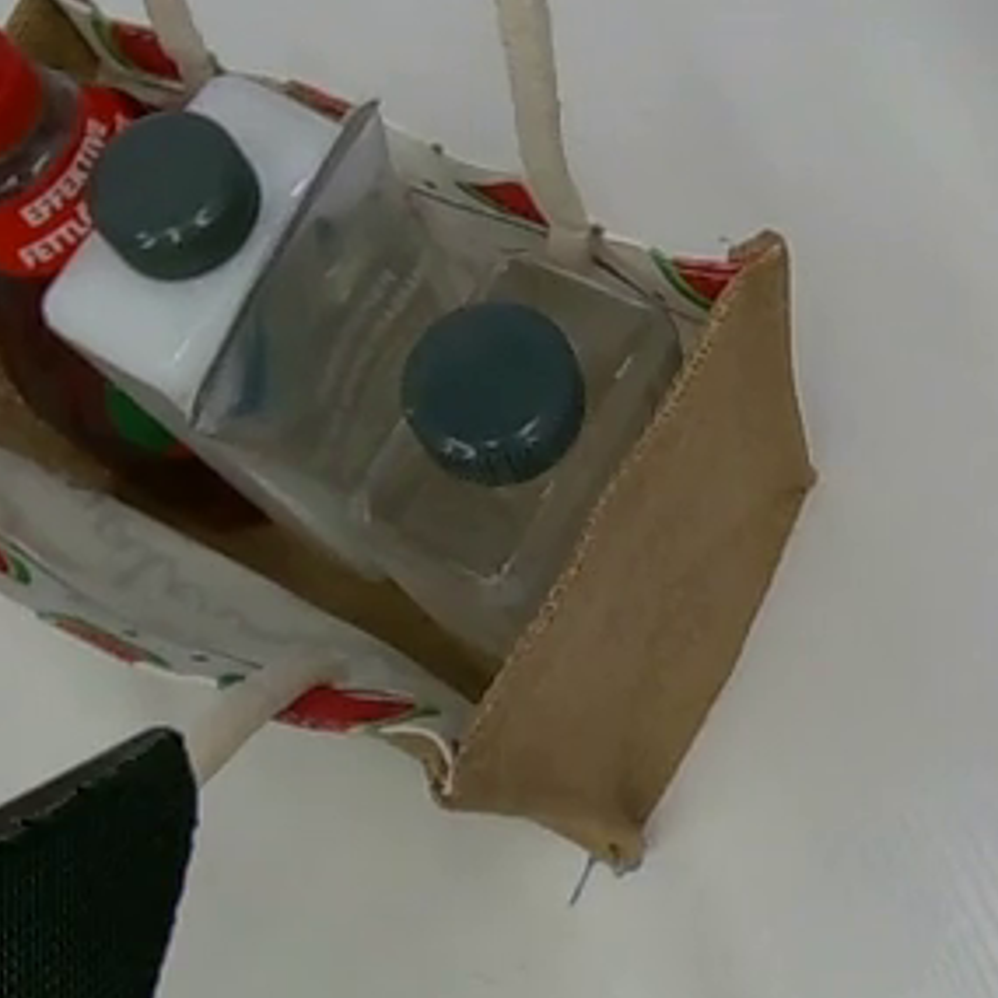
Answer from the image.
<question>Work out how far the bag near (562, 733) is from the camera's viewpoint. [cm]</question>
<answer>about 30.7 centimeters</answer>
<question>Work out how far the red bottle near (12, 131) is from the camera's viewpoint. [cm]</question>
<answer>about 29.7 centimeters</answer>
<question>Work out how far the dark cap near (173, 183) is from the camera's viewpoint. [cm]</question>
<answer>about 29.3 centimeters</answer>
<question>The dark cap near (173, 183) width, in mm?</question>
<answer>about 36 millimeters</answer>
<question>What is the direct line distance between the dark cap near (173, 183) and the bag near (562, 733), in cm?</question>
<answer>about 14.6 centimeters</answer>
